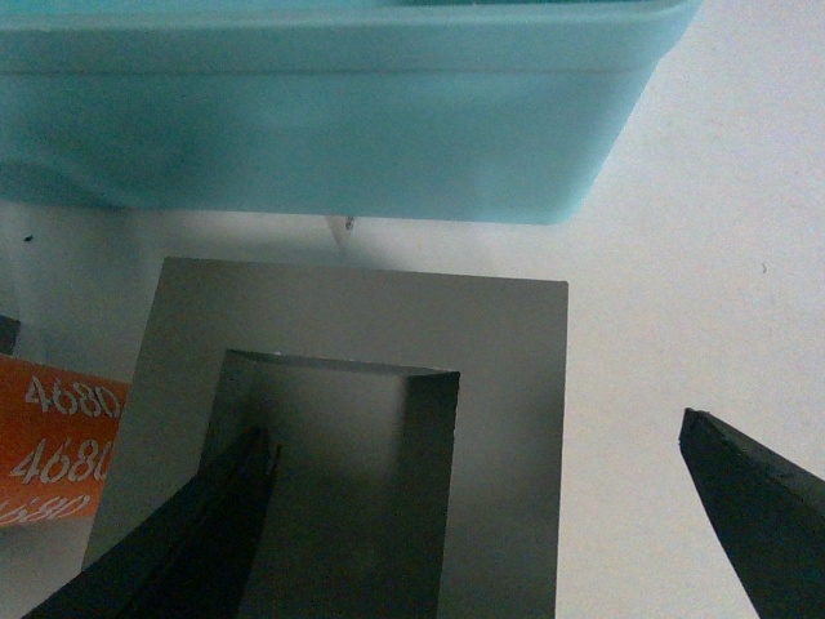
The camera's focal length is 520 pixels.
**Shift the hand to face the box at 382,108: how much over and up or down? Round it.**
left by 0.02 m, up by 0.05 m

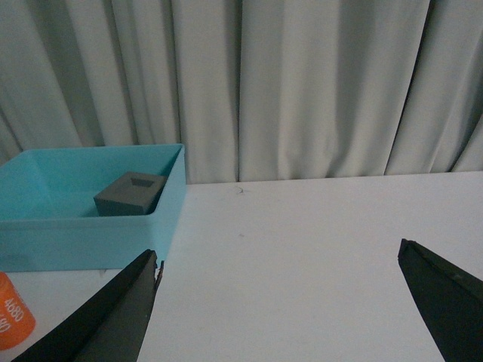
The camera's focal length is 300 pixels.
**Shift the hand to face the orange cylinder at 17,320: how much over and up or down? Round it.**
left by 0.27 m, down by 0.24 m

